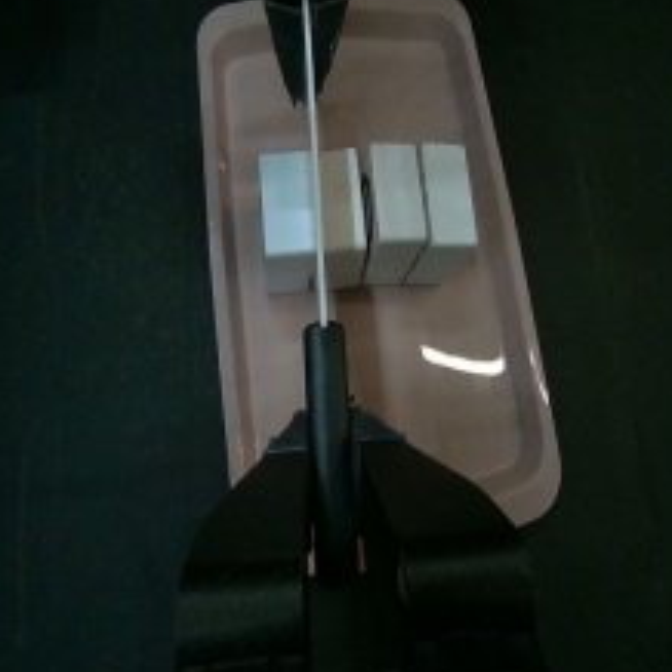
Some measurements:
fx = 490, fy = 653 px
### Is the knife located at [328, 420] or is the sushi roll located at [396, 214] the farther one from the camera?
Looking at the knife located at [328, 420] and the sushi roll located at [396, 214], the one further back is the sushi roll.

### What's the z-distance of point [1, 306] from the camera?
From the viewpoint of this photo, point [1, 306] is 21.4 cm away.

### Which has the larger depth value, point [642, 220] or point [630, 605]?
Of point [642, 220] and point [630, 605], the more remote from the camera is point [642, 220].

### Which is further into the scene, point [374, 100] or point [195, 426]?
From the camera's viewpoint, the farther of point [374, 100] and point [195, 426] is point [374, 100].

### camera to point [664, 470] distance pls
Point [664, 470] appears at a camera distance of 23.3 cm.

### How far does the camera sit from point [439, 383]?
The range from the camera to point [439, 383] is 22.9 cm.

